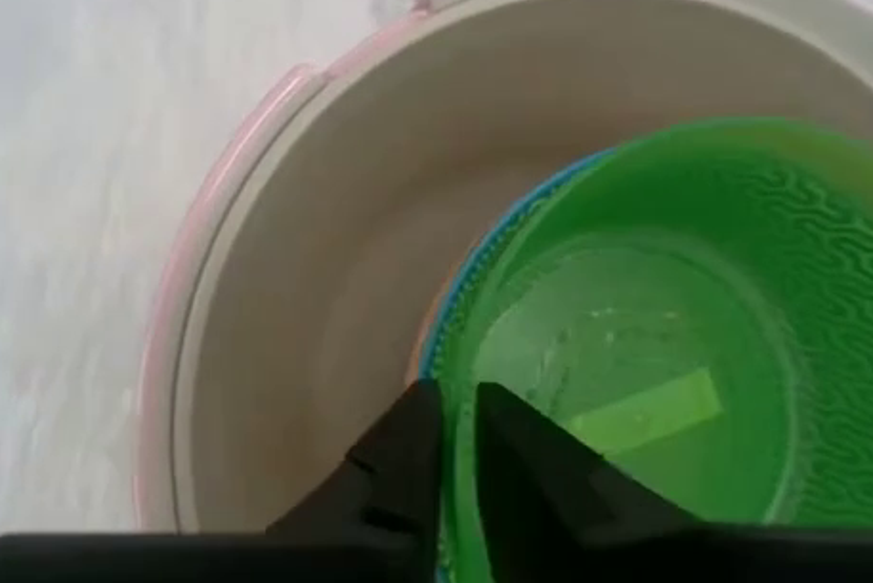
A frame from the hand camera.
### How much lateral travel brings the tool tip in line with the green bowl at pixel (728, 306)? Answer in inches.
Right: 2.5 inches.

### How far must the jaws travel forward to reach the level of the green bowl? Answer in inches.
1.3 inches.

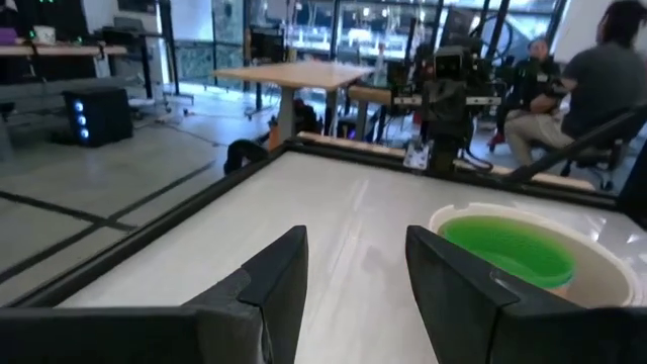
### How much lateral travel brings the tool tip in line with the bright green bowl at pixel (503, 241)? Answer in inches.
Right: 7.7 inches.

### How far must the jaws travel forward to reach the level of the bright green bowl? Answer in inches.
9.3 inches.

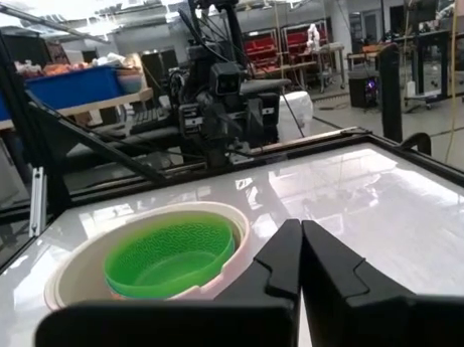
### How much lateral travel brings the tool tip in line with the green bowl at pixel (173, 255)? Answer in inches.
Left: 4.3 inches.

### How far must the jaws travel forward to reach the level of the green bowl? Answer in inches.
8.2 inches.

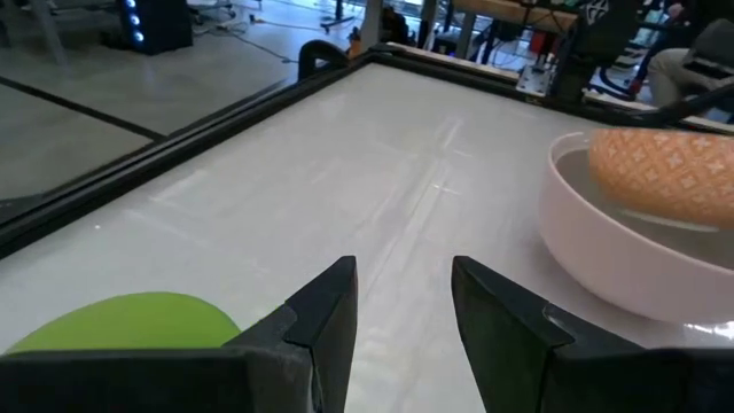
### How much lateral travel brings the tool tip in line with the large pinkish-cream bowl at pixel (656, 267)? Answer in inches.
Right: 6.9 inches.

### How far must the jaws travel forward to reach the level of the large pinkish-cream bowl at pixel (656, 267)? Answer in inches.
4.5 inches.

